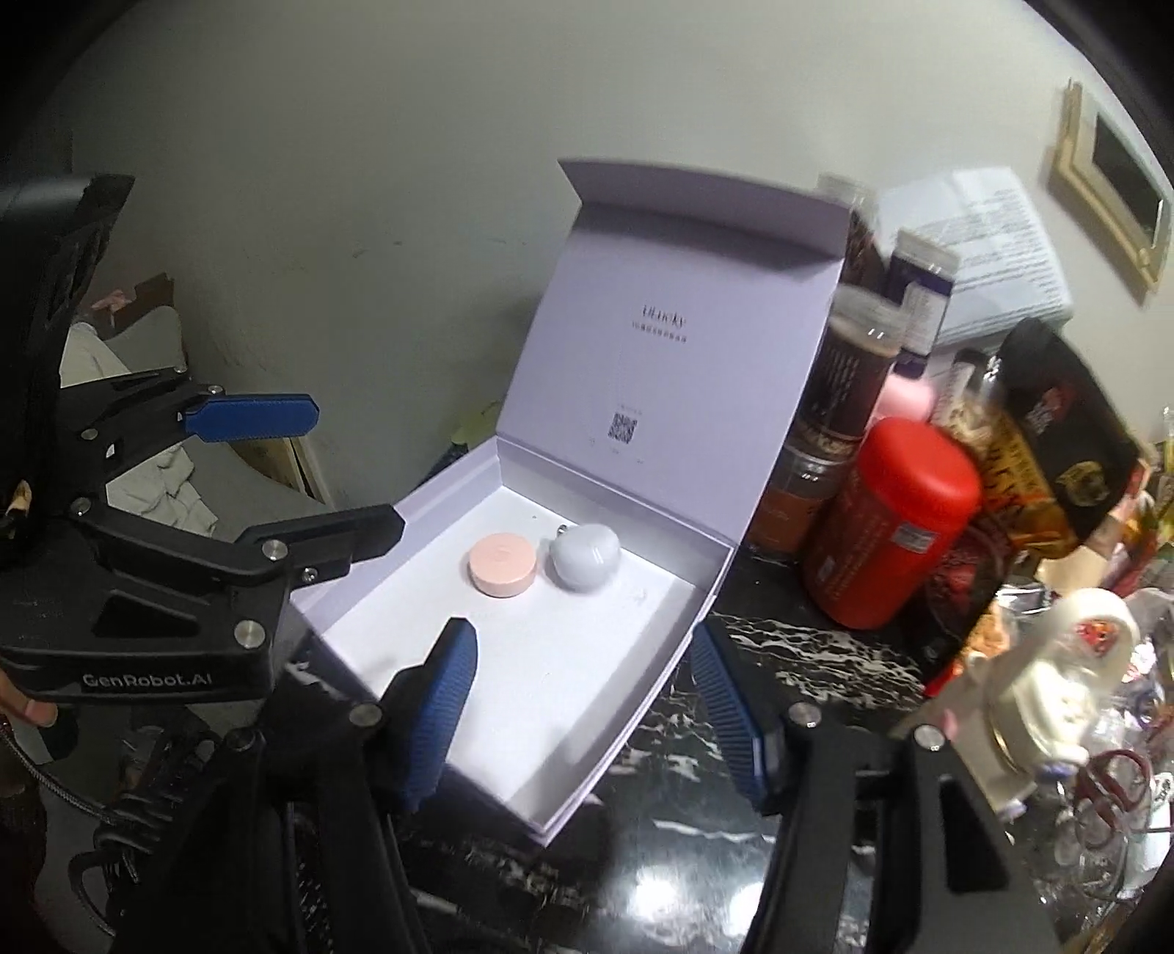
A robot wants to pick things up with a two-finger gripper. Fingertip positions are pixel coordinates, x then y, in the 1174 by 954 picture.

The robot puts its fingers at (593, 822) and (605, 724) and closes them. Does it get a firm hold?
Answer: No

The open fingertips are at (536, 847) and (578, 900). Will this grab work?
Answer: No

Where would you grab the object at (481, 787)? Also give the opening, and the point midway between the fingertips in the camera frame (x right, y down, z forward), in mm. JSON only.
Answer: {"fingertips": [[590, 738], [624, 787]], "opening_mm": 35, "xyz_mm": [13, 141, 220]}

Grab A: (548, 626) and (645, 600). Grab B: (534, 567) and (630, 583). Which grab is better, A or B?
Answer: B

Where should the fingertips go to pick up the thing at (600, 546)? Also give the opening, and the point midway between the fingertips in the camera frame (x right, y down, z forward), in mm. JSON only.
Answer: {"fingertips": [[536, 566], [630, 573]], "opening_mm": 72, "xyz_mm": [1, 48, 341]}

